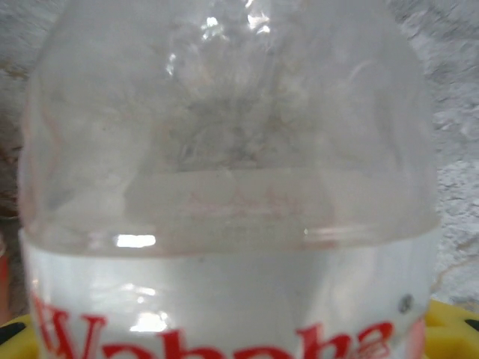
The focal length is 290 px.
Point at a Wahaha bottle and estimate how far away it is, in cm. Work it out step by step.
Position in the image: (228, 185)
Opposite edges: (19, 179), (434, 179)
Size in the image = 434 − 19 = 415 px
Real size ≈ 16.3 cm
Distance from the camera = focal length × real size / size in the image = 290 × 16.3 / 415 = 11.4 cm
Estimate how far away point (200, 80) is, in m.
0.11
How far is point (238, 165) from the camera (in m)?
0.11
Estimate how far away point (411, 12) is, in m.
0.11
